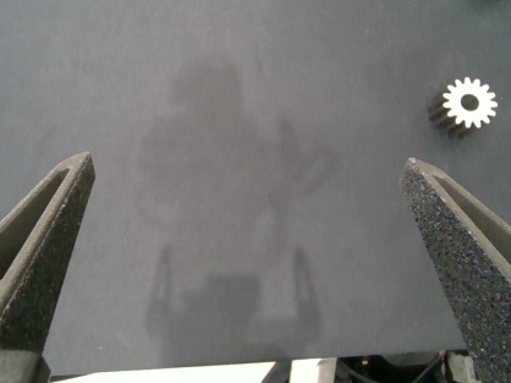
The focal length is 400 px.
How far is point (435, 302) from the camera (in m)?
0.310
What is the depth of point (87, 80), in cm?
35.4
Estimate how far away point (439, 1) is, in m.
0.357
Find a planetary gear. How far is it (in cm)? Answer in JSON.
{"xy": [463, 105], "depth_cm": 32.5}
